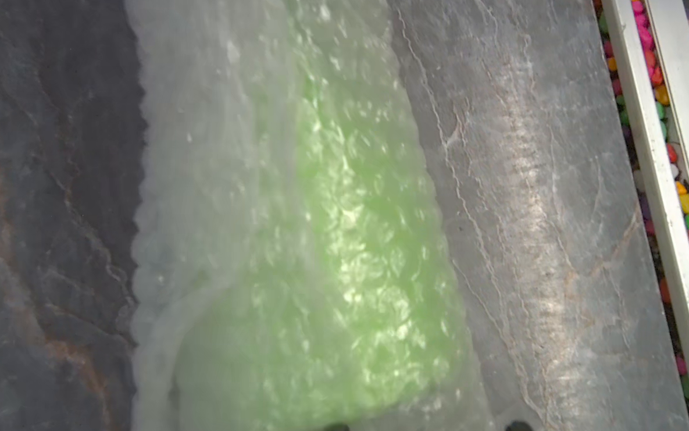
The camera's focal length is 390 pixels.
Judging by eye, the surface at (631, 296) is 159 mm from the camera.
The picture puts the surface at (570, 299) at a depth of 163 mm.
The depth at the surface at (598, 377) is 156 mm.
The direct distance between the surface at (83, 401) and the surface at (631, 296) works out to 244 mm.
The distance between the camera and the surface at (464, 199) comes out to 177 mm.
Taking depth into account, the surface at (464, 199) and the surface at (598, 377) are 97 mm apart.
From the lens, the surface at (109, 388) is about 187 mm away.
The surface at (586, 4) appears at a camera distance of 184 mm.
